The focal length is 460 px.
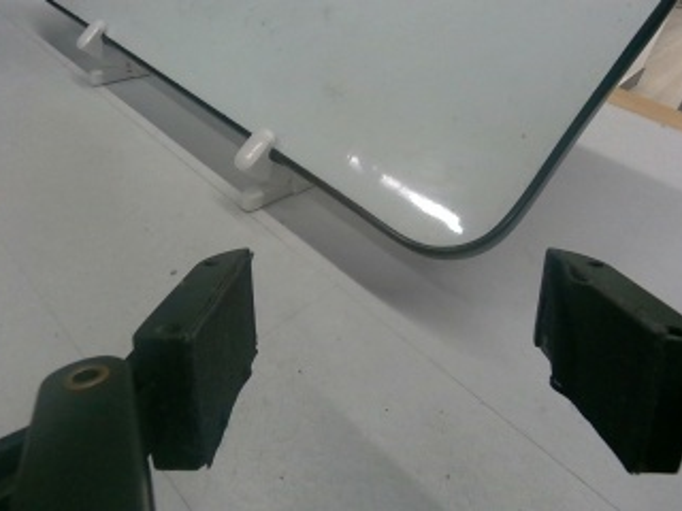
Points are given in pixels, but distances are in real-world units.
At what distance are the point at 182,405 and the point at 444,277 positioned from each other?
0.508 feet

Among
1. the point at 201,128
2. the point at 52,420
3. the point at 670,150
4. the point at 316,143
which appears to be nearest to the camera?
the point at 52,420

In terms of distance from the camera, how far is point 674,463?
0.070 meters

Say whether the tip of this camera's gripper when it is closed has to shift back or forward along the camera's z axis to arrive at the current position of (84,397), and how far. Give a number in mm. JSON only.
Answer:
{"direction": "back", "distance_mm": 49}

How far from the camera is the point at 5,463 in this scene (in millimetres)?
61

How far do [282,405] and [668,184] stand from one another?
0.896 feet

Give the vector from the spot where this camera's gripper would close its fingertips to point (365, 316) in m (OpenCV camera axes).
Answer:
(-0.002, 0.018, 0.078)

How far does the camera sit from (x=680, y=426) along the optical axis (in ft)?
0.222

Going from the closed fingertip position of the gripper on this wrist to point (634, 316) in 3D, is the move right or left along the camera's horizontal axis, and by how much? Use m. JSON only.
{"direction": "right", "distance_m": 0.033}

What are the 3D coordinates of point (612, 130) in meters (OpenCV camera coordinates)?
(0.197, -0.091, 0.328)

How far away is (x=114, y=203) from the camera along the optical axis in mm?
228

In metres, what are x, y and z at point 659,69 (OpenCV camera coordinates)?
(1.494, -0.876, 2.108)

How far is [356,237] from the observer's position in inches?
8.79

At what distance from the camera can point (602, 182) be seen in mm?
278

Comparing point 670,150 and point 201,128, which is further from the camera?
point 670,150

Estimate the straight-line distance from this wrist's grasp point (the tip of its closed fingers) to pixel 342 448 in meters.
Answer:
0.069

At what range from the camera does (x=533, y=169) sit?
0.542 ft

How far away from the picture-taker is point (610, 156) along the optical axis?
301 mm

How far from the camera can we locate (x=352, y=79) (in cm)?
20.7

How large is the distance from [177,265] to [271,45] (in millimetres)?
118

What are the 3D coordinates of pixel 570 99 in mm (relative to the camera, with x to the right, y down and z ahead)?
(84, -57, 166)

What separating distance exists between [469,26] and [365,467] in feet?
0.570

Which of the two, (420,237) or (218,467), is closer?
(218,467)

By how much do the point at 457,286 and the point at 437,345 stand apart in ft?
0.115

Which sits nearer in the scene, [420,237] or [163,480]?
[163,480]

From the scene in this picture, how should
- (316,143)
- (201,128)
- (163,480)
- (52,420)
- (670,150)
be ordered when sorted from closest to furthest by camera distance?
(52,420) → (163,480) → (316,143) → (201,128) → (670,150)

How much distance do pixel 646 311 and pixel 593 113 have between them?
118 millimetres
